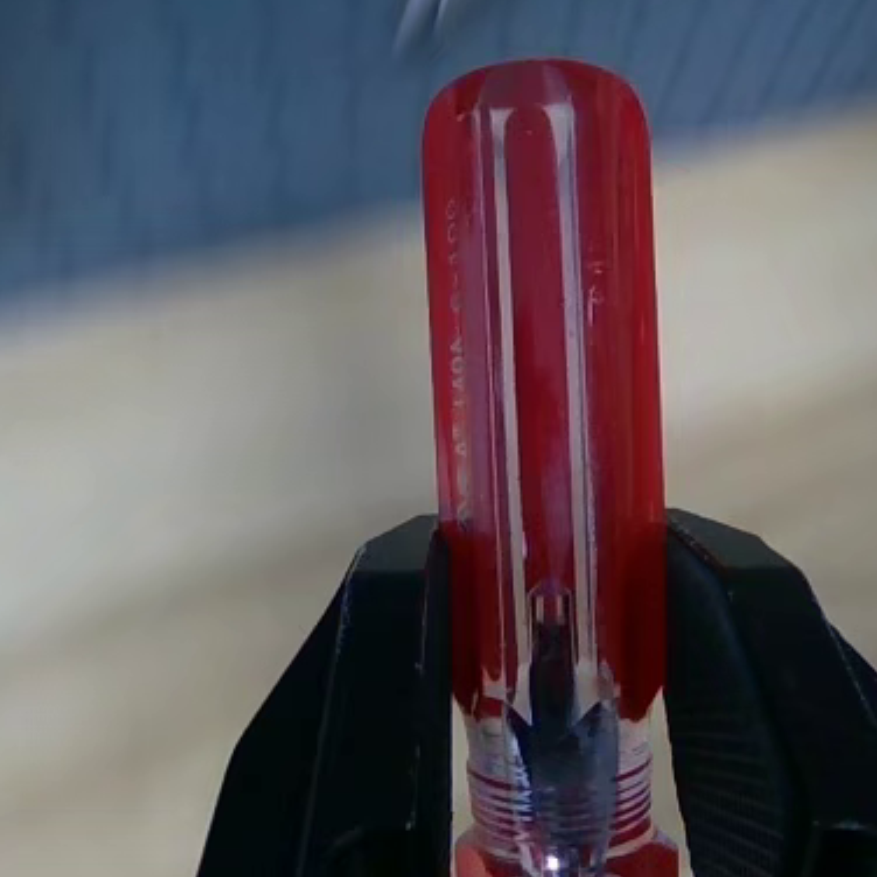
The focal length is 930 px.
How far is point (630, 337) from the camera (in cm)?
9.2
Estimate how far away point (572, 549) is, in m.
0.090
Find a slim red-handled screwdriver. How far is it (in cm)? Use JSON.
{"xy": [537, 143], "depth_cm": 8.9}
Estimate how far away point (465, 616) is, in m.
0.093
